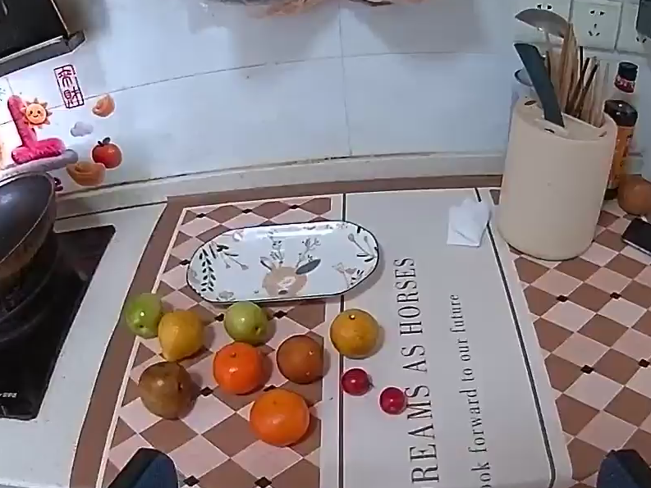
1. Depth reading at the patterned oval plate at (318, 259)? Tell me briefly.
Roughly 0.721 meters from the viewpoint.
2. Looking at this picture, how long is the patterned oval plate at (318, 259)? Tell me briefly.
It comes to about 0.279 meters.
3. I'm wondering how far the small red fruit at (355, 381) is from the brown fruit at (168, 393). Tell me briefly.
0.214 meters
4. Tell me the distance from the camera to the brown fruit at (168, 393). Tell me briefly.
Its depth is about 0.528 meters.
